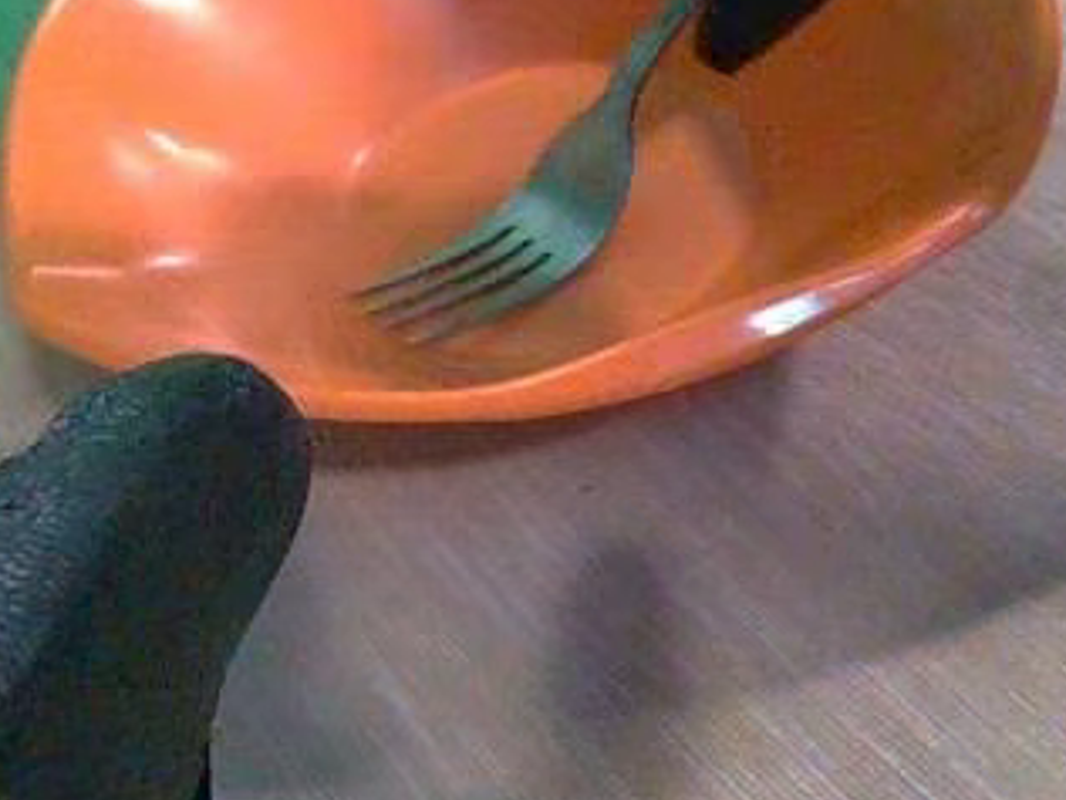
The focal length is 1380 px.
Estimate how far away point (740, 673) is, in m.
0.213
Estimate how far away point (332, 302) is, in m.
0.266
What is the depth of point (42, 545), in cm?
6.8
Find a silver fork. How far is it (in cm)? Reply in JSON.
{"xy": [558, 217], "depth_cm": 27.2}
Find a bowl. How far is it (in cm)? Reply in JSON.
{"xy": [301, 48], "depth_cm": 30.3}
